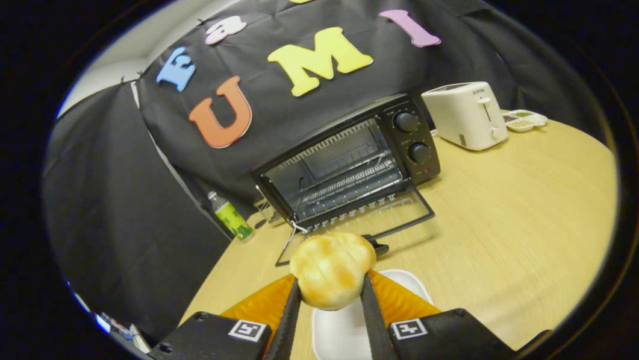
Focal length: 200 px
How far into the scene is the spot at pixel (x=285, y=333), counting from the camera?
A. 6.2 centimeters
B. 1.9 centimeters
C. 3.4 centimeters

A

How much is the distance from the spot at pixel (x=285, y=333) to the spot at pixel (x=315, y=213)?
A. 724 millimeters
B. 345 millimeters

B

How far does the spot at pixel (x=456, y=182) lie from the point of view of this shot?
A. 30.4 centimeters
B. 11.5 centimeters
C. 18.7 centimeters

A

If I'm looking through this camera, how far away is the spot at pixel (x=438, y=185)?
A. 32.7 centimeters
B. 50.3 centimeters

A

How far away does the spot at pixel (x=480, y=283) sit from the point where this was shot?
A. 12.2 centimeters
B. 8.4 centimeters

A

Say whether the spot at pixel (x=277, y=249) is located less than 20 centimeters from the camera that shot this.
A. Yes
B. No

B

